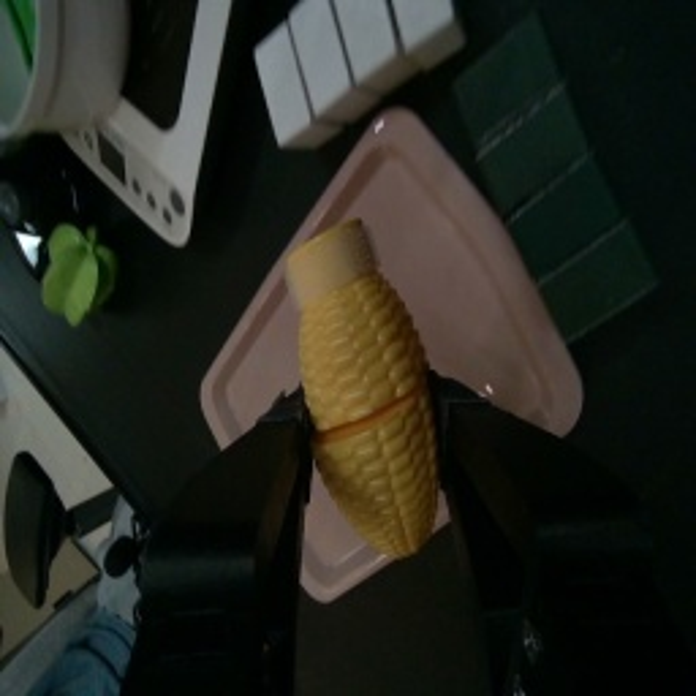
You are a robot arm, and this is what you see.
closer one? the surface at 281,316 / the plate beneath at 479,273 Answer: The plate beneath at 479,273.
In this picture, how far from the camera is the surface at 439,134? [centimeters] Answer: Around 20.9 cm.
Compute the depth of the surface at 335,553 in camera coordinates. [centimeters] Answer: I'd say 29.1 cm.
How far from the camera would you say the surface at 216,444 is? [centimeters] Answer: The depth is 32.8 cm.
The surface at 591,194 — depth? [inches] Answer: Approximately 6.2 in.
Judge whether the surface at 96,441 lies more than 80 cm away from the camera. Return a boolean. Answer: false
